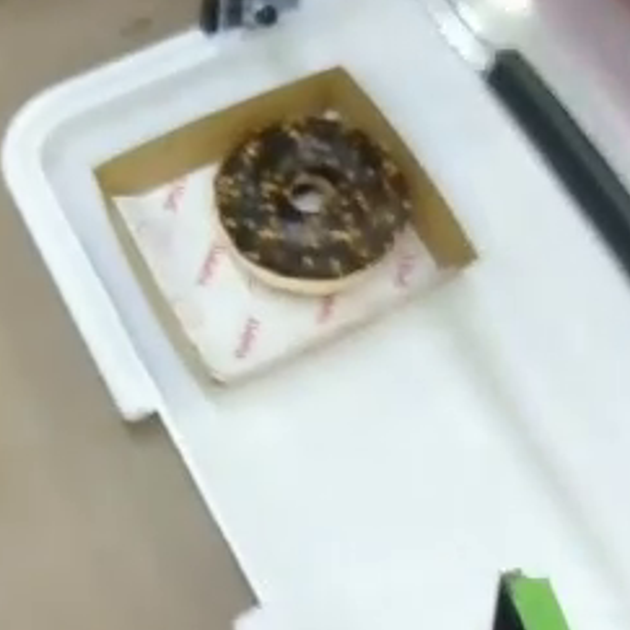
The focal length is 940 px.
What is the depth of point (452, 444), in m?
0.426
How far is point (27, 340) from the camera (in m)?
0.451
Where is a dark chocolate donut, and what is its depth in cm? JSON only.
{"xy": [309, 195], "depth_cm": 44.7}
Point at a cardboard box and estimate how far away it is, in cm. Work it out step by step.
Position in the image: (154, 175)
Opposite edges: (146, 285), (417, 159)
Size in pixels = sqrt((417 - 146)^2 + (285 - 159)^2) = 299 px
Physical size: about 14.6 cm
Depth = focal length * physical size / size in pixels = 940 * 14.6 / 299 = 45.9 cm
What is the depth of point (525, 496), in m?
0.417
